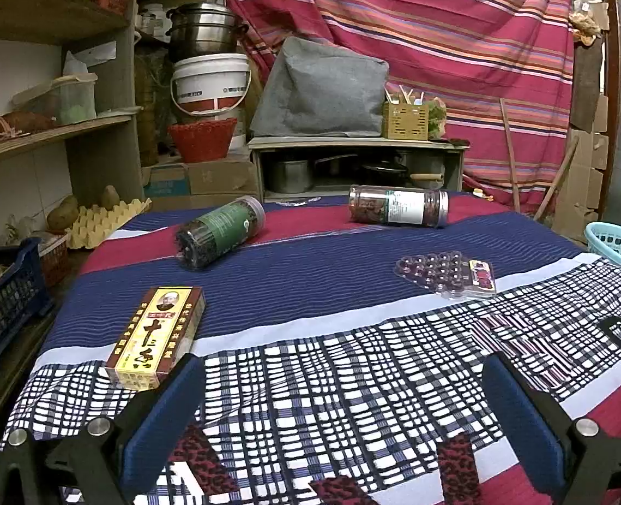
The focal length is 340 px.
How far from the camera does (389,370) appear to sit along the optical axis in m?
0.233

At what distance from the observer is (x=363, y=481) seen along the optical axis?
0.505 ft

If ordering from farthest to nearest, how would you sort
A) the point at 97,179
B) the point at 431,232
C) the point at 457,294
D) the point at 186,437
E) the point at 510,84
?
the point at 510,84 → the point at 97,179 → the point at 431,232 → the point at 457,294 → the point at 186,437

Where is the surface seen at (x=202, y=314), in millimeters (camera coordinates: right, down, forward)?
(-105, 58, 308)

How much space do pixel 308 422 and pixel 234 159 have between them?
87.6cm

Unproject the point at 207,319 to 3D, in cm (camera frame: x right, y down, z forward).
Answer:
(-9.6, 6.1, 30.0)

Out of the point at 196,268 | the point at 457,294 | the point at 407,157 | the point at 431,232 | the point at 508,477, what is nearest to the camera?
the point at 508,477

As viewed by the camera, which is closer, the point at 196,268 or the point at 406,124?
the point at 196,268

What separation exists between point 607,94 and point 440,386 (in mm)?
2100

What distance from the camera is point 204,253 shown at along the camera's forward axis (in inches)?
14.76

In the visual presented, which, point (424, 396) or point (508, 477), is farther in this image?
point (424, 396)

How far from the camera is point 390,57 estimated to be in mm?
1251

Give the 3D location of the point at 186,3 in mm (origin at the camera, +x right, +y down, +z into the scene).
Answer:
(-556, -1060, 1076)

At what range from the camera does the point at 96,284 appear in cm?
35.8

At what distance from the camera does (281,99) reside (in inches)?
44.55

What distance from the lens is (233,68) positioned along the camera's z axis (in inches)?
41.75

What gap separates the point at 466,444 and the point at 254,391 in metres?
0.147

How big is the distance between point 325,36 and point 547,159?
1.374 metres

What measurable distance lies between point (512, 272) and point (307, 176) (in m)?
0.923

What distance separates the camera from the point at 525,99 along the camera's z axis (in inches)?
54.58

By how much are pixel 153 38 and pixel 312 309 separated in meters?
1.255

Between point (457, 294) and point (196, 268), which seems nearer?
point (457, 294)

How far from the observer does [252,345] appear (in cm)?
26.5
